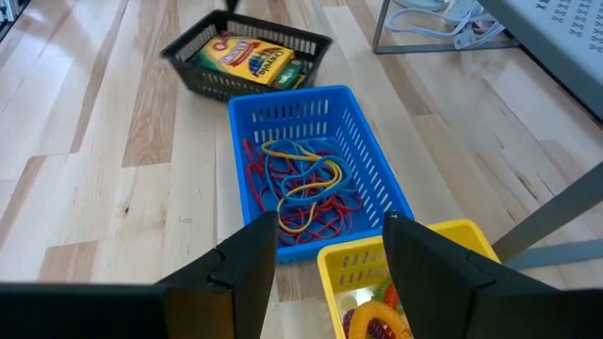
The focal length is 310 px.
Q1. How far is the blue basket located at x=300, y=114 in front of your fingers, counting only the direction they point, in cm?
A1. around 20.2cm

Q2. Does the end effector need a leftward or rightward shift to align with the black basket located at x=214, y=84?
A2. left

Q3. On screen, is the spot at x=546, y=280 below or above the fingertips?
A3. below

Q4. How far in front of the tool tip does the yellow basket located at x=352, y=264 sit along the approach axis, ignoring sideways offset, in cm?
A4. around 7.8cm

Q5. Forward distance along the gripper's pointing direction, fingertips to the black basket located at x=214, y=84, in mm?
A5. around 242mm

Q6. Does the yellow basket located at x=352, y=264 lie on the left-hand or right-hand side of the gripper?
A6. right

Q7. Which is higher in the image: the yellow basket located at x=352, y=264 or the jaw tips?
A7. the jaw tips

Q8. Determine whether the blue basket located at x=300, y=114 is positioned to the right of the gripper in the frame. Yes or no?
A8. no

